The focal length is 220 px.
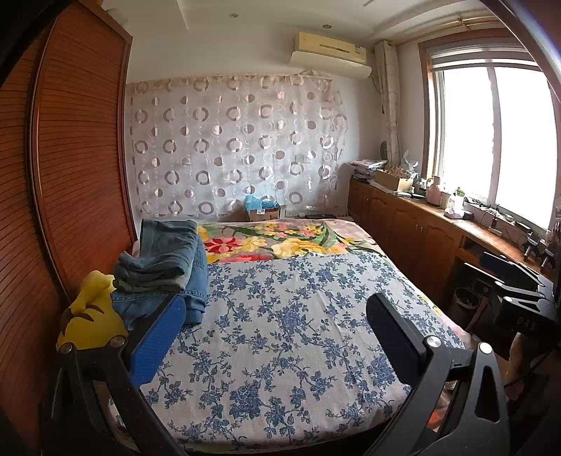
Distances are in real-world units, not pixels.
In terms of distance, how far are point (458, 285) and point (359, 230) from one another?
92.8 centimetres

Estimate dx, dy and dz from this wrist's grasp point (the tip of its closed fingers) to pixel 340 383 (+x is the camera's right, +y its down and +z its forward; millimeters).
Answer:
(103, 193, 138)

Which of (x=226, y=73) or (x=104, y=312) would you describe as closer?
(x=104, y=312)

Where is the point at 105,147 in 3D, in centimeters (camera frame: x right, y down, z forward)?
(-85.3, -44.7, 77.7)

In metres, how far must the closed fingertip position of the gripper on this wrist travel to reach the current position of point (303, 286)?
0.389

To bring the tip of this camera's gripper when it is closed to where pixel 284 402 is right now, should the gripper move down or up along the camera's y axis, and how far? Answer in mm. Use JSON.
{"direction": "down", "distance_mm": 203}

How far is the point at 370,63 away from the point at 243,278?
2.500 meters

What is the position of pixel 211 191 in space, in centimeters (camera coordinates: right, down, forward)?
(-62.7, -44.1, 205.3)

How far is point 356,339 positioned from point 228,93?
6.947 feet

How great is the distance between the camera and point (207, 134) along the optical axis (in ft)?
5.983

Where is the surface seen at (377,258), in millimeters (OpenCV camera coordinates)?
(324, 71, 625)

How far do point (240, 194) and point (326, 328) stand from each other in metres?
1.890

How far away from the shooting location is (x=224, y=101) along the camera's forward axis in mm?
1718

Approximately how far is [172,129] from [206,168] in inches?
21.15

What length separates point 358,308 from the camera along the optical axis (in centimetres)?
43.0

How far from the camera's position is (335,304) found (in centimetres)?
44.4

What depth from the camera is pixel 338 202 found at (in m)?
2.320

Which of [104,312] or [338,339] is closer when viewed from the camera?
[338,339]

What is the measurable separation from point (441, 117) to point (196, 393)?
7.819 feet

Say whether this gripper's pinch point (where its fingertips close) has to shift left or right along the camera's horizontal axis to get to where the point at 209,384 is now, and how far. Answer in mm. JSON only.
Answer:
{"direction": "left", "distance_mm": 99}

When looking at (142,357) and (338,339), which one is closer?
(142,357)

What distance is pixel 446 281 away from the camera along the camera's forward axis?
3.704ft

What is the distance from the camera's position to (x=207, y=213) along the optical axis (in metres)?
2.129

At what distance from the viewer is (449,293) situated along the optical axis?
46.31 inches

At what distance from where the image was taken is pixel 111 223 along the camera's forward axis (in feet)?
2.924

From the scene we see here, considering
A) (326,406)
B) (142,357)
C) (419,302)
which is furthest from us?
(419,302)

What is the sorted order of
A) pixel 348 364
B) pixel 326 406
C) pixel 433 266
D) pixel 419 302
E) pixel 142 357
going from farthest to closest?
pixel 433 266 > pixel 419 302 > pixel 348 364 > pixel 326 406 > pixel 142 357
